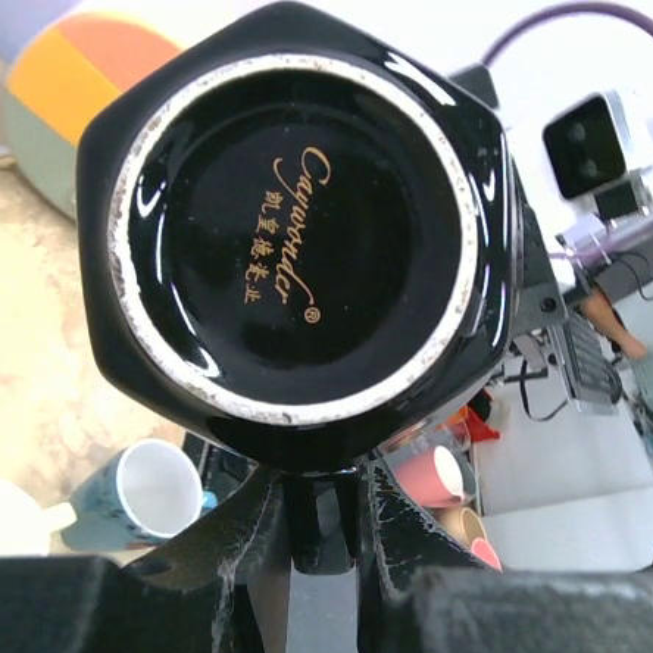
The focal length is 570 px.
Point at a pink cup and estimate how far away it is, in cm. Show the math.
Location: (430, 477)
Endpoints: (419, 454), (445, 507)
Size in pixels = sqrt((445 - 419)**2 + (507 - 454)**2) = 59 px
Actual size ~ 7.8 cm
Distance = focal length * actual size / size in pixels = 570 * 7.8 / 59 = 75.4 cm
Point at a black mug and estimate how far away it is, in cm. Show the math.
Location: (302, 202)
Endpoints: (88, 129), (503, 354)
Size in pixels = sqrt((503 - 88)**2 + (354 - 129)**2) = 472 px
Actual size ~ 7.3 cm
Distance = focal length * actual size / size in pixels = 570 * 7.3 / 472 = 8.8 cm
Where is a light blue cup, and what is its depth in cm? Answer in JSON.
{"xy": [155, 496], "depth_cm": 48.9}
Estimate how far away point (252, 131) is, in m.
0.09
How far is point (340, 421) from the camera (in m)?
0.09
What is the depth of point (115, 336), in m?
0.09
